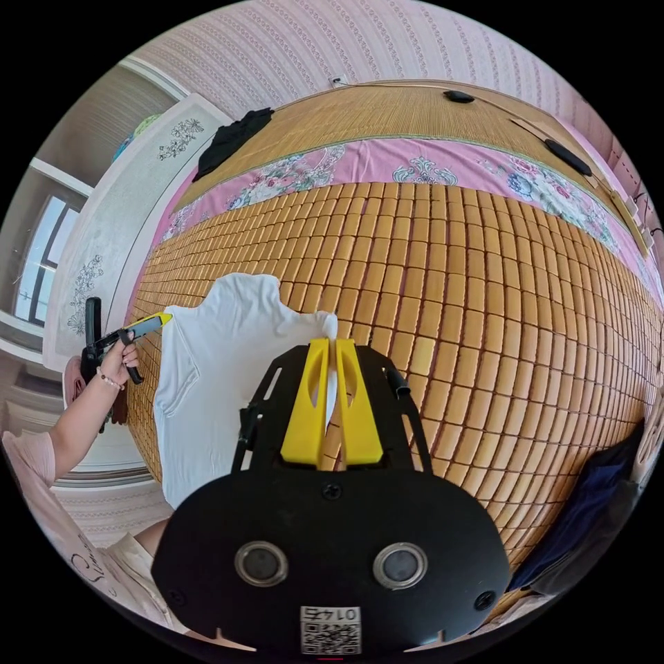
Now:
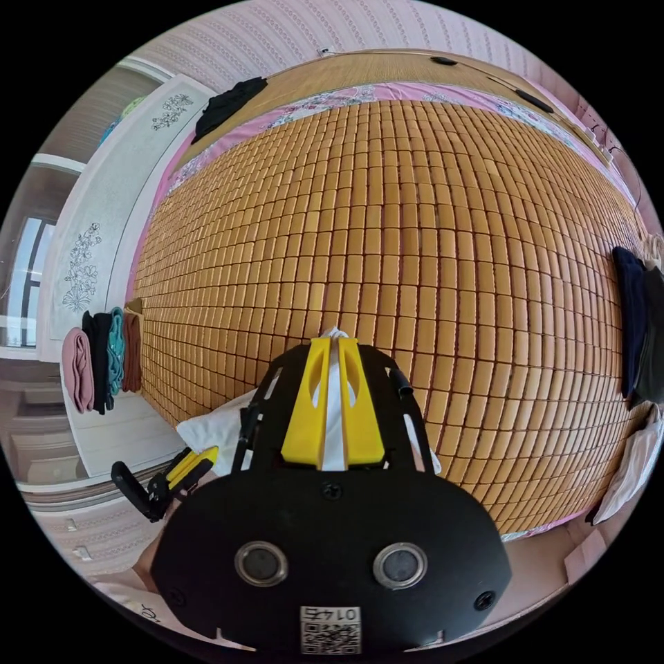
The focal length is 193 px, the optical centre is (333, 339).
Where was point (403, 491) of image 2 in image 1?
on the gripper
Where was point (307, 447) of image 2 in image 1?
on the gripper
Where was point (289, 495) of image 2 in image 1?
on the gripper
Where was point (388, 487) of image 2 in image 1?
on the gripper
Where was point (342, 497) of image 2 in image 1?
on the gripper
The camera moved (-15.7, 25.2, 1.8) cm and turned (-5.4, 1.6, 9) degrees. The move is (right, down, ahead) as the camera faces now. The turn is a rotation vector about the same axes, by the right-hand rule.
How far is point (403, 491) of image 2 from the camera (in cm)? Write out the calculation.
Same point in image 1: it moves with the camera, so can't triangulate
Depth by eye ≈ 4.2 cm
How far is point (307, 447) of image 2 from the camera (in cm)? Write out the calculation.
Same point in image 1: it moves with the camera, so can't triangulate
Depth by eye ≈ 6.0 cm
